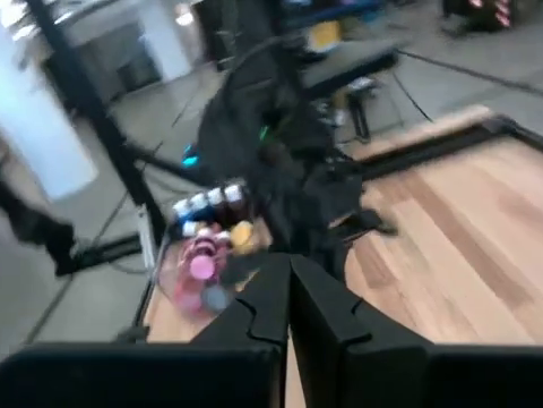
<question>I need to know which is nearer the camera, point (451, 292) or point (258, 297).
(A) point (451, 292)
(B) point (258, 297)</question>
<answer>B</answer>
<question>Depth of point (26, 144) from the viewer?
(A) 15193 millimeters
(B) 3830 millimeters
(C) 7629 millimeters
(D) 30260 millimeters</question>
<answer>B</answer>
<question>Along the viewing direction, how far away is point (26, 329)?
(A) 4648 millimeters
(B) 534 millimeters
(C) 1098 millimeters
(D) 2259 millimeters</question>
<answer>D</answer>
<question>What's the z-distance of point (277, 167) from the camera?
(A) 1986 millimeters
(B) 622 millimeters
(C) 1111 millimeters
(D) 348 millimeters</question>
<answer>D</answer>
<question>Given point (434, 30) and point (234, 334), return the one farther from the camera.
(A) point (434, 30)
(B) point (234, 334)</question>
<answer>A</answer>
